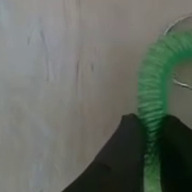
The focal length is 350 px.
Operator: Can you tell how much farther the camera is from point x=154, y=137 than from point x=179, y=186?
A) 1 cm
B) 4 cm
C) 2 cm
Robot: C
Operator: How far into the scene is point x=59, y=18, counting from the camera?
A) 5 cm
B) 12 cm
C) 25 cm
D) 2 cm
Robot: B
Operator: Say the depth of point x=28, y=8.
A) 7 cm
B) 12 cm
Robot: B
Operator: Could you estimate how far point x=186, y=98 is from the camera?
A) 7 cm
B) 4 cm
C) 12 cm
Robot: C
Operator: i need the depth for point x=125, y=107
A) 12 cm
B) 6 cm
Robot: A
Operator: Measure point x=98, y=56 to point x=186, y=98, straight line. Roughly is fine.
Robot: 3 cm
